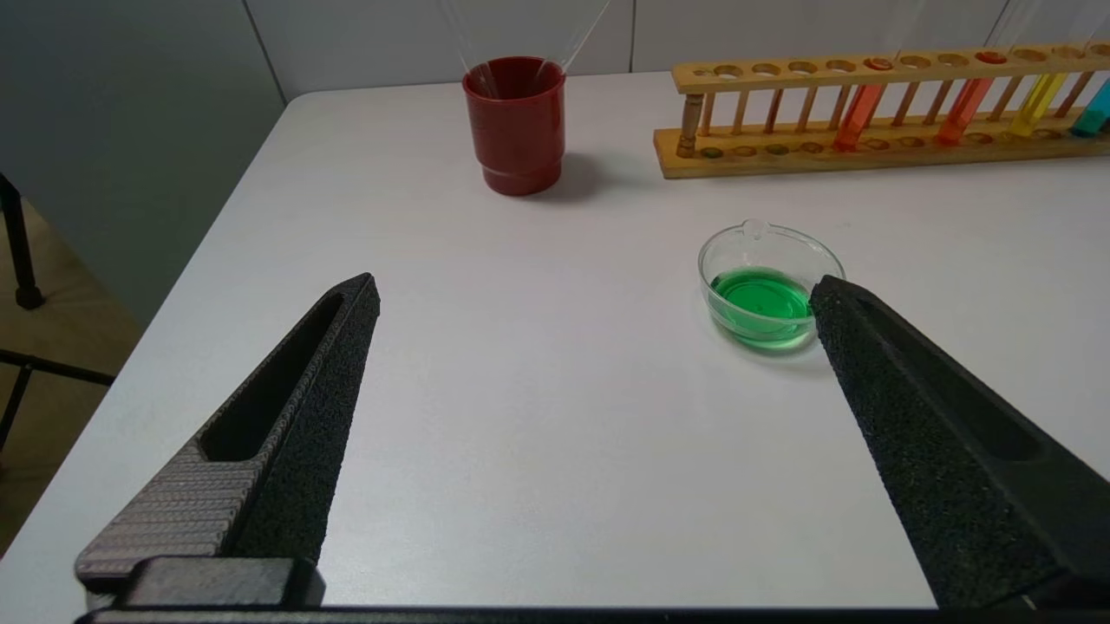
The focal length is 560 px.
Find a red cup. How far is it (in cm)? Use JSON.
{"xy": [514, 121], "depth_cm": 42.8}
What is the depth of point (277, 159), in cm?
54.0
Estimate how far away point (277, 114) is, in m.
0.675
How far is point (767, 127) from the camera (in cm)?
50.6
